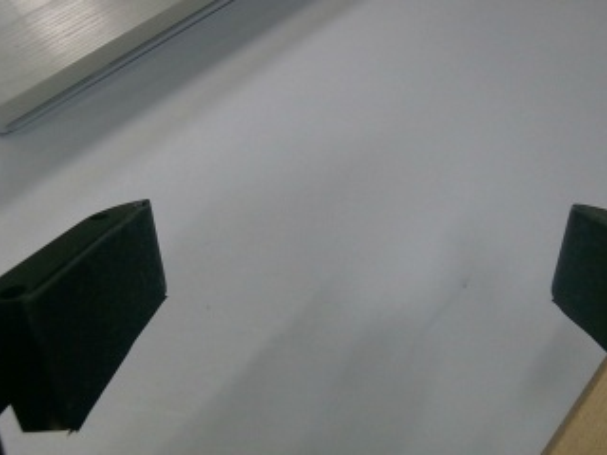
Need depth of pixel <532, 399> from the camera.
Approx. 114 millimetres.
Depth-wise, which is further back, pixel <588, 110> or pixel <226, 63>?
Pixel <226, 63>.
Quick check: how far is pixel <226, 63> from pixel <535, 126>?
Approx. 152 millimetres.
